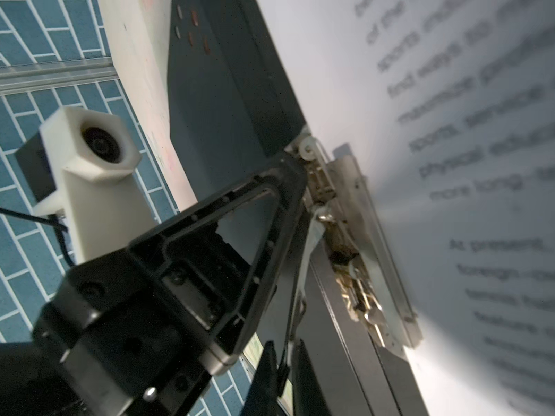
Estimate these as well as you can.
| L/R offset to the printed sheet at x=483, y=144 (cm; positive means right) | 4.5 |
